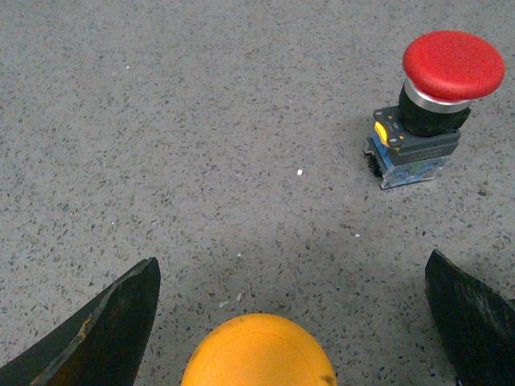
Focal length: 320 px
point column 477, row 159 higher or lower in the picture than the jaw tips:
Higher.
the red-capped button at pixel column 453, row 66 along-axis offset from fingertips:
6cm.
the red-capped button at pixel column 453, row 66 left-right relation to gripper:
Right.
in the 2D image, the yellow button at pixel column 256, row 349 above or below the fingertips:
Below.
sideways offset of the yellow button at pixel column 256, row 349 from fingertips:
1cm left.
